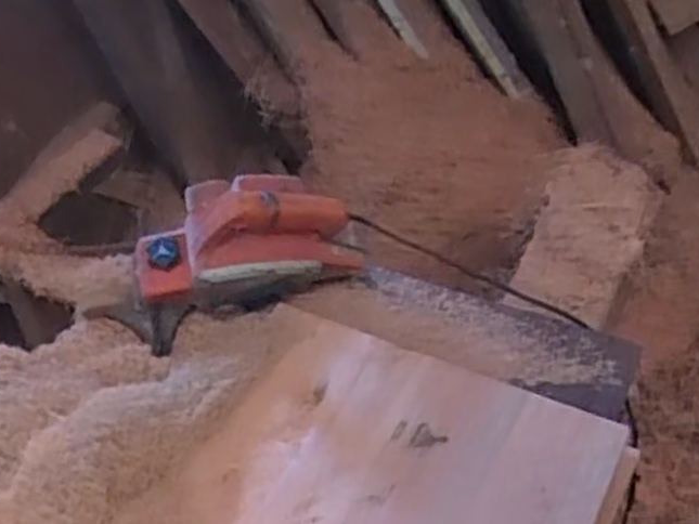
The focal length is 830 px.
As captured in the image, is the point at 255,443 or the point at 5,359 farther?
the point at 5,359

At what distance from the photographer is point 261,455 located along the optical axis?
0.829 meters

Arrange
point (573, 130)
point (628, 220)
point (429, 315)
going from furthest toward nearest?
point (573, 130) > point (628, 220) > point (429, 315)

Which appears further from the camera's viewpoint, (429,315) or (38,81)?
(38,81)

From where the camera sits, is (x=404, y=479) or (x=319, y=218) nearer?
(x=404, y=479)

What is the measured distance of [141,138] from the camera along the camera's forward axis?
1.951 meters

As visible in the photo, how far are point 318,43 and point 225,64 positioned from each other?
197 mm

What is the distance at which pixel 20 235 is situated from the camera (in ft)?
4.210

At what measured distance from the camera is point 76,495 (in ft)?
2.394

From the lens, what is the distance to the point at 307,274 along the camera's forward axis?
3.244 ft

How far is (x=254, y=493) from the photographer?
2.629ft

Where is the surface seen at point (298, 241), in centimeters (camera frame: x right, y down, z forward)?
(-5.8, -2.3, 95.5)

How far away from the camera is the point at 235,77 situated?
1.758 metres

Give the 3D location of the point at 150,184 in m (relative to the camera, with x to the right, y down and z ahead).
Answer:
(-0.493, -0.191, 2.060)

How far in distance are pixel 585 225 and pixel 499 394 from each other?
0.395m

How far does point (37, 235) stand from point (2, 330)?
0.839ft

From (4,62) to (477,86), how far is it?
1.019 meters

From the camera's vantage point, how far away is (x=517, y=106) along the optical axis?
6.250ft

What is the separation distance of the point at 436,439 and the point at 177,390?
0.890 ft

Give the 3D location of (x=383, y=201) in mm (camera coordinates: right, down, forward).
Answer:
(65, -116, 1612)

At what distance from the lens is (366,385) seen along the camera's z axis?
0.868m

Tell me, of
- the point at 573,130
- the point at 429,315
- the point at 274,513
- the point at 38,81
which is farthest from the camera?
the point at 573,130

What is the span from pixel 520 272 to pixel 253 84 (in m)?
0.868
